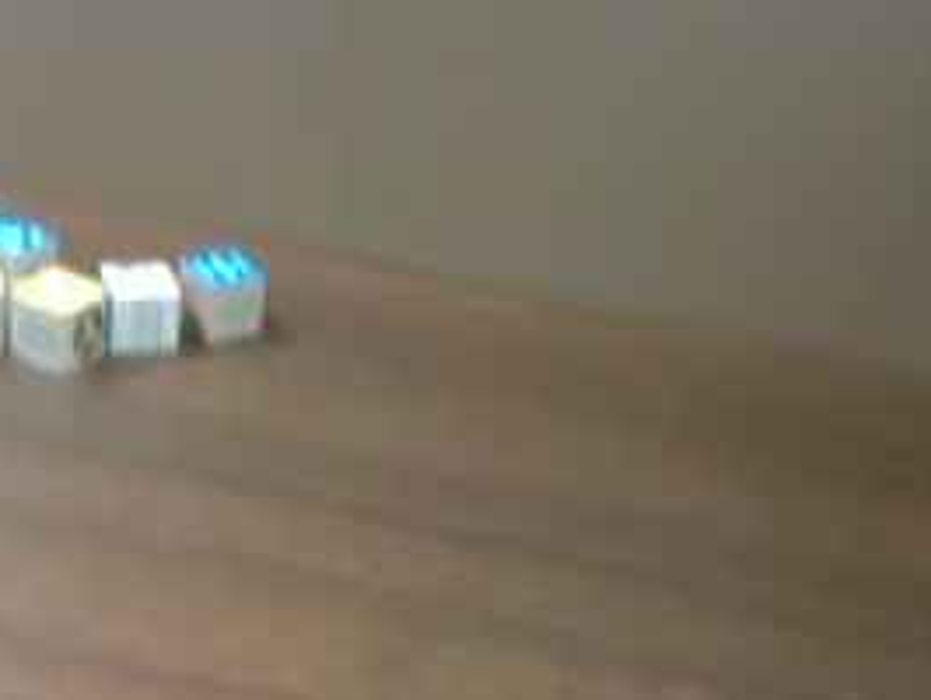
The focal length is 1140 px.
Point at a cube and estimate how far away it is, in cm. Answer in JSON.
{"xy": [61, 327], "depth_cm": 46.6}
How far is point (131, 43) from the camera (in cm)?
58.9
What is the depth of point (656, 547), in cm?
43.5
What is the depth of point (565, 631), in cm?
38.2
